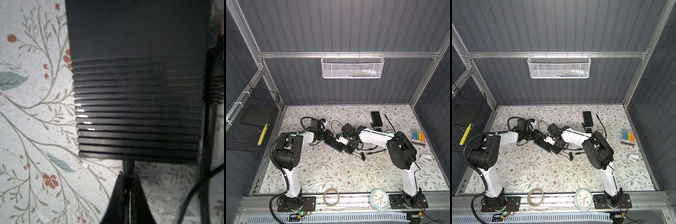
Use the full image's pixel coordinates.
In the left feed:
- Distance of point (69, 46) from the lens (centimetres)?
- ~7.2 centimetres.
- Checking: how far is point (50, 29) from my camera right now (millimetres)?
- ~95 millimetres.
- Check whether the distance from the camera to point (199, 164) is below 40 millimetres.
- No.
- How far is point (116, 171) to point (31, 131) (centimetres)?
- ~7.9 centimetres.
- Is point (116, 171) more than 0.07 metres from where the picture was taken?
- Yes.
